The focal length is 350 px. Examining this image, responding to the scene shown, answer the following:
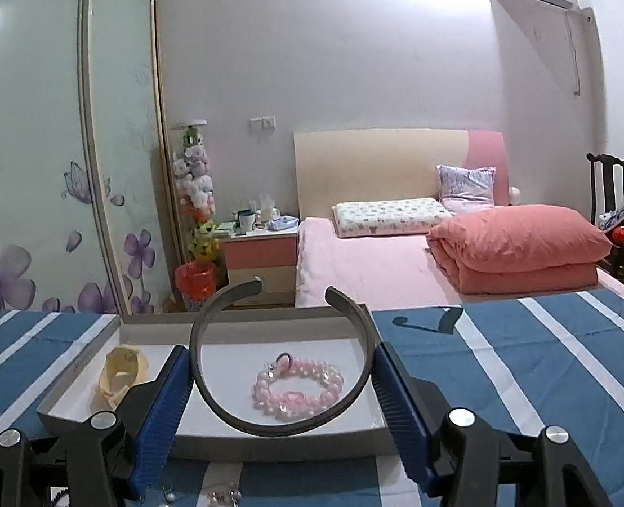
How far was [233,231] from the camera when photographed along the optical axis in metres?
2.10

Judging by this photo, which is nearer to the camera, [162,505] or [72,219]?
[162,505]

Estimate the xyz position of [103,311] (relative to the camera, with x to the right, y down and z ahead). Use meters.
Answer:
(-1.001, 0.276, 1.444)

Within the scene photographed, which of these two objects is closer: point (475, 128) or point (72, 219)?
point (72, 219)

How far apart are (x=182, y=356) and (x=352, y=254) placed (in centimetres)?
154.1

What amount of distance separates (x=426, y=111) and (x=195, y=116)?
157.0cm

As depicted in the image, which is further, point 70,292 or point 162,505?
point 70,292

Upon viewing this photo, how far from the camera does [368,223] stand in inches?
72.83

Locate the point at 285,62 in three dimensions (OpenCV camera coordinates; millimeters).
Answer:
(-151, -1269, 2057)

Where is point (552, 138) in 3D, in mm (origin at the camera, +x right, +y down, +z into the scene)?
(1917, -910, 2157)

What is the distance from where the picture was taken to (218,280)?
85.43 inches

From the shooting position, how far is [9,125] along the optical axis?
2.691 ft

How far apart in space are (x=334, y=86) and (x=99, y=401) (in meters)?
2.24

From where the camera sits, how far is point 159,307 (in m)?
2.03

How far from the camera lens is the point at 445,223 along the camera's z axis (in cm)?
141.9

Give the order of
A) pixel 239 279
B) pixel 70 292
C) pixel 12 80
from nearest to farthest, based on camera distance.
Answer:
pixel 12 80 < pixel 70 292 < pixel 239 279

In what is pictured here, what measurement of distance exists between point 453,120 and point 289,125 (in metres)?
1.14

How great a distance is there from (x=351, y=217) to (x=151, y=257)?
4.001 feet

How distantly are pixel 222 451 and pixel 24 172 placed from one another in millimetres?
1295

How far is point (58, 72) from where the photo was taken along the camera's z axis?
105.4 centimetres

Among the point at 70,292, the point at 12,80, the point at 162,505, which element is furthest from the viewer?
the point at 70,292

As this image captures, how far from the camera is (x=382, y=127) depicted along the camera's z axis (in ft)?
7.15

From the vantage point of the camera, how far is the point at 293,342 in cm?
40.6
